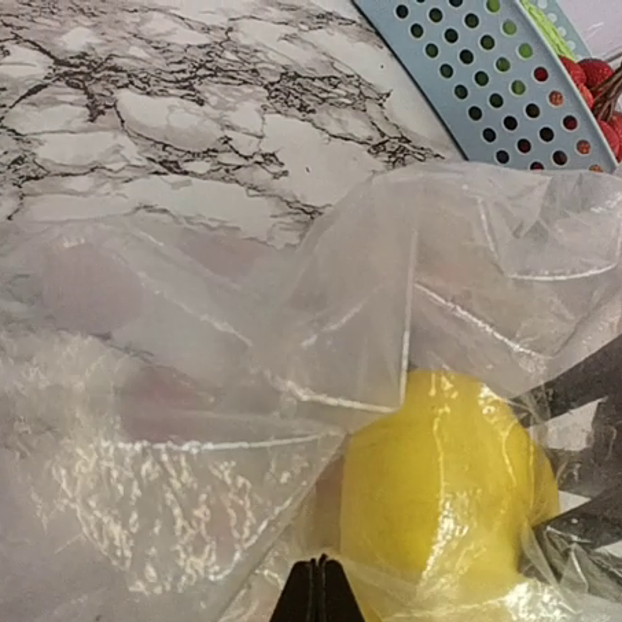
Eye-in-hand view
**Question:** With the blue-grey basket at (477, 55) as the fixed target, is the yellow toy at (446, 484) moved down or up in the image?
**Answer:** up

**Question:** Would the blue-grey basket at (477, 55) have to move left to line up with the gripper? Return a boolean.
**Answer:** true

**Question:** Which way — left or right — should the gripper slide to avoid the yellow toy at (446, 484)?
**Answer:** left

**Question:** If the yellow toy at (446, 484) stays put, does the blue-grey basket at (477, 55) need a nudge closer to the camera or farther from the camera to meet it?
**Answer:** closer

